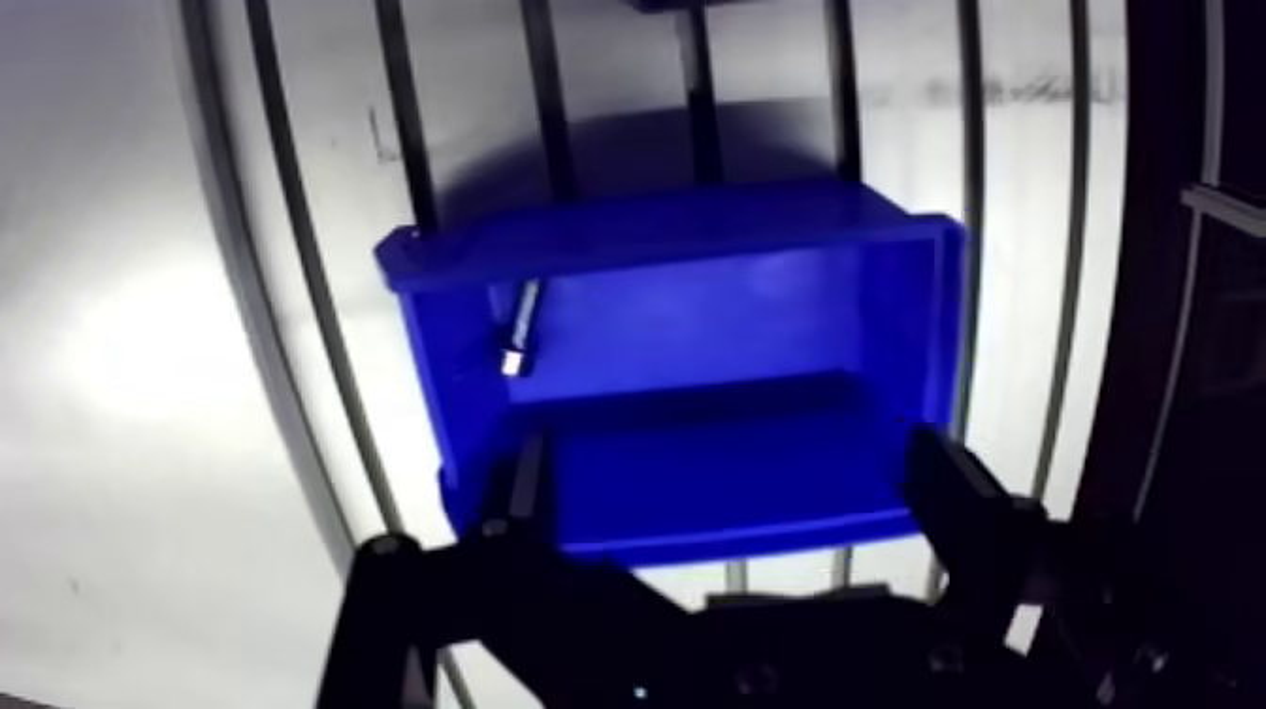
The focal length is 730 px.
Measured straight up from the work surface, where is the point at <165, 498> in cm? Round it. 0 cm
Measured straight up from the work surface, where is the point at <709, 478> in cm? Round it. 4 cm
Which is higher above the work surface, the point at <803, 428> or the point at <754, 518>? The point at <754, 518>
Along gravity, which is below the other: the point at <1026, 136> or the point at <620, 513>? The point at <1026, 136>
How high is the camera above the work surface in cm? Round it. 24 cm
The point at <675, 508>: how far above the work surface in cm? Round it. 5 cm
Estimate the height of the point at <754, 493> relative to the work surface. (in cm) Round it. 5 cm
